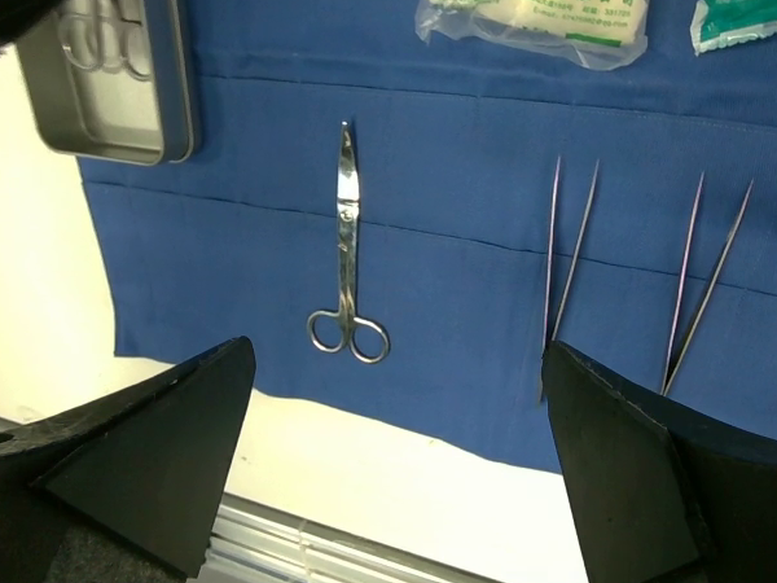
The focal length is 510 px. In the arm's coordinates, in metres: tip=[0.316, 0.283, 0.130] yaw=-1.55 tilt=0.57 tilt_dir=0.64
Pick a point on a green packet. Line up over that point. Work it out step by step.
Green packet: pixel (737, 12)
Going straight down, the gripper lands at: (487, 235)
Error right in the picture ~ 0.085 m
Error up in the picture ~ 0.093 m
Picture right, in the arm's axes = (cos(yaw), sin(yaw)) = (cos(-1.55), sin(-1.55)) = (0.021, -1.000)
Picture up, in the arm's axes = (-sin(yaw), cos(yaw)) = (1.000, 0.021)
Move = error right * picture right + error up * picture up = 0.085 * (0.021, -1.000) + 0.093 * (1.000, 0.021) = (0.095, -0.083) m
New position = tip + move = (0.316, 0.283) + (0.095, -0.083) = (0.411, 0.200) m
Length of the move = sqrt(0.095**2 + (-0.083)**2) = 0.126 m
Lined up to begin with (within 0.02 m)? 0.126 >= 0.02, so no
